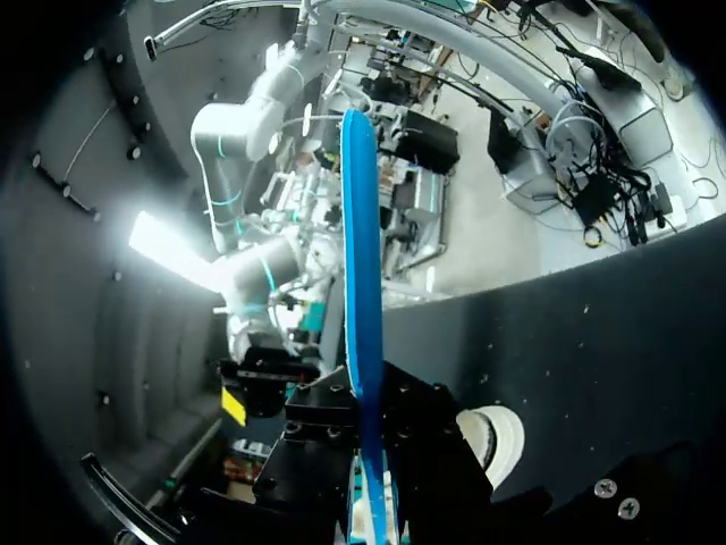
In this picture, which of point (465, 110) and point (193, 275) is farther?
point (193, 275)

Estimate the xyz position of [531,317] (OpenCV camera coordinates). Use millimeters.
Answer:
(163, 38, 200)

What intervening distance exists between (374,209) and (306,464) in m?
0.08

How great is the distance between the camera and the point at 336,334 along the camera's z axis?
147.7 cm

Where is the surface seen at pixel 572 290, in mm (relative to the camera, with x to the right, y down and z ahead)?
(180, 9, 156)

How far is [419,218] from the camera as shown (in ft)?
6.54

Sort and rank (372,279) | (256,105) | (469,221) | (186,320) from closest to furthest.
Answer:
(372,279) → (256,105) → (469,221) → (186,320)

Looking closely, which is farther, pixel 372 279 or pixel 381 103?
pixel 381 103

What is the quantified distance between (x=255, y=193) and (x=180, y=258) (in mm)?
3224

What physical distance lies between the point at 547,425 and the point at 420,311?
0.33 meters

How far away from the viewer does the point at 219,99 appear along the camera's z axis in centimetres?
218.9

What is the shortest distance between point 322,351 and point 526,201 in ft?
6.45

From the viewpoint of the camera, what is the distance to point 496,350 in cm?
23.7

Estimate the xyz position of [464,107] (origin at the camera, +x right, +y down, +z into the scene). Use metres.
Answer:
(0.955, -1.726, 1.812)

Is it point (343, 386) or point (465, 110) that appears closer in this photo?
point (343, 386)

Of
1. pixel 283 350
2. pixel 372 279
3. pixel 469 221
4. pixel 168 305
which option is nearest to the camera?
pixel 372 279

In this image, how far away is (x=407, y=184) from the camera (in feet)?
6.46

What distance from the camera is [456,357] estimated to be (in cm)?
30.8

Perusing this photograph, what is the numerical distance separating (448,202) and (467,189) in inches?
11.41

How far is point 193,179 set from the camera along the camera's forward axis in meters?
2.33

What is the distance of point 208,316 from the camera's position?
398.4cm

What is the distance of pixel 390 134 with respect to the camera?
6.179 ft

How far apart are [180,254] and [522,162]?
2.73 m
